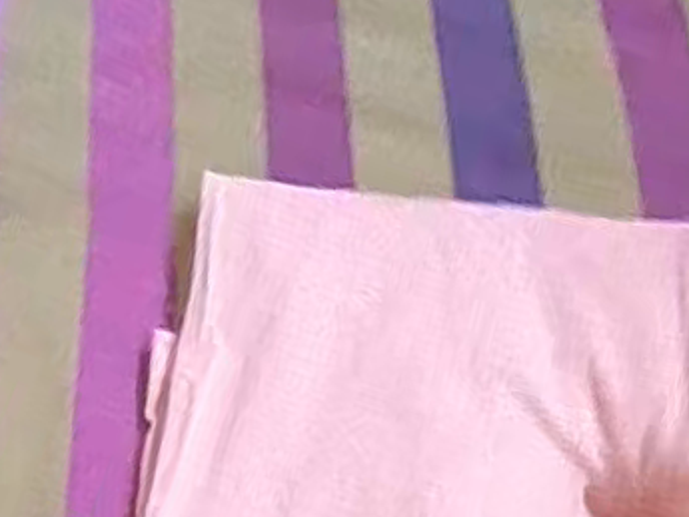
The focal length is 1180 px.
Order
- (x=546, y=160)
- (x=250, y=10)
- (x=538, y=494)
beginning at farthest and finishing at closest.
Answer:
(x=250, y=10) → (x=546, y=160) → (x=538, y=494)

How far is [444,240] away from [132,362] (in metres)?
0.153

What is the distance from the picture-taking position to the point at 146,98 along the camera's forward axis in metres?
0.613

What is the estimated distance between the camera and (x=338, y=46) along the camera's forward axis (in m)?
0.622

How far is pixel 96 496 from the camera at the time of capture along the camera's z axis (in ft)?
1.689

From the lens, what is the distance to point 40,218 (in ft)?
1.895

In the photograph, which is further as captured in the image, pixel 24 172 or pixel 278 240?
pixel 24 172

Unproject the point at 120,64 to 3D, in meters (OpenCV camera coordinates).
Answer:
(-0.116, -0.101, 0.621)

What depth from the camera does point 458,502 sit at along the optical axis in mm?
465

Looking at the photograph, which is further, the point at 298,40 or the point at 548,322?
the point at 298,40

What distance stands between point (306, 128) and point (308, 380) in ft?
0.495

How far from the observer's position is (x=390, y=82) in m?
0.611

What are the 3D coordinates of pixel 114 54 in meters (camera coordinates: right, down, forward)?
(-0.120, -0.107, 0.624)

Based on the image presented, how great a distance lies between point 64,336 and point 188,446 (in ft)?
0.292

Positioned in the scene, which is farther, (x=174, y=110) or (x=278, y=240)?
(x=174, y=110)

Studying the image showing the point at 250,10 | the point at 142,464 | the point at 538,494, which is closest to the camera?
the point at 538,494

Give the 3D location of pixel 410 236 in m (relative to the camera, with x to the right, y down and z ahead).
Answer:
(0.030, -0.010, 0.532)

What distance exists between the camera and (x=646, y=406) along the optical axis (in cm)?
47.5

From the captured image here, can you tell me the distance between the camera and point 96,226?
1.894 ft

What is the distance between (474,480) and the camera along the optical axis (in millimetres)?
469

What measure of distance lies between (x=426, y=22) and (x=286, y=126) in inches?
3.89

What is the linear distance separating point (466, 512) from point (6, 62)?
336mm

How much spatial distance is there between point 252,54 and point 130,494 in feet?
0.783
